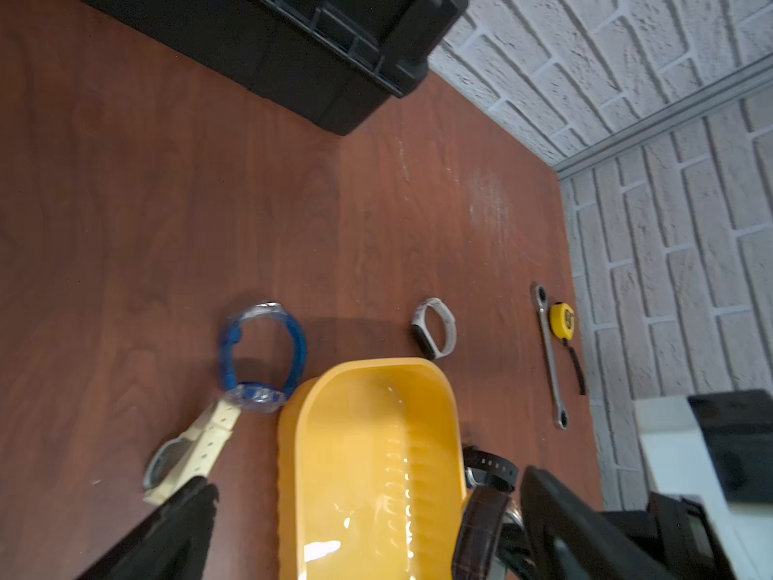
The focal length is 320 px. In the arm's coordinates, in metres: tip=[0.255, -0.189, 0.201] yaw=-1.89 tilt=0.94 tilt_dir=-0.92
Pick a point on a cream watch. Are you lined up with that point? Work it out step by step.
Cream watch: pixel (202, 441)
Spot straight below the gripper: (231, 431)
Gap right in the image ≈ -0.016 m
Gap up in the image ≈ -0.004 m
Image right, in the arm's axes = (cos(yaw), sin(yaw)) = (cos(-1.89), sin(-1.89)) = (-0.314, -0.949)
Image up, in the arm's axes = (-sin(yaw), cos(yaw)) = (0.949, -0.314)
Move = gap right × image right + gap up × image up = -0.016 × (-0.314, -0.949) + (-0.004) × (0.949, -0.314) = (0.001, 0.016) m
Goal = tip + move = (0.255, -0.189) + (0.001, 0.016) = (0.256, -0.173) m
Length of the move = √(0.001² + 0.016²) = 0.016 m
Lined up (within 0.02 m)? 0.016 < 0.02, so yes
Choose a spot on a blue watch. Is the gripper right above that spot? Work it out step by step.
Blue watch: pixel (259, 395)
Spot straight below the gripper: (231, 431)
Gap right in the image ≈ 0.018 m
Gap up in the image ≈ 0.021 m
Image right, in the arm's axes = (cos(yaw), sin(yaw)) = (cos(-1.89), sin(-1.89)) = (-0.314, -0.949)
Image up, in the arm's axes = (-sin(yaw), cos(yaw)) = (0.949, -0.314)
Move = gap right × image right + gap up × image up = 0.018 × (-0.314, -0.949) + 0.021 × (0.949, -0.314) = (0.014, -0.024) m
Goal = tip + move = (0.255, -0.189) + (0.014, -0.024) = (0.269, -0.213) m
Length of the move = √(0.014² + (-0.024)²) = 0.028 m
Lined up (within 0.02 m)? 0.028 ≥ 0.02, so no
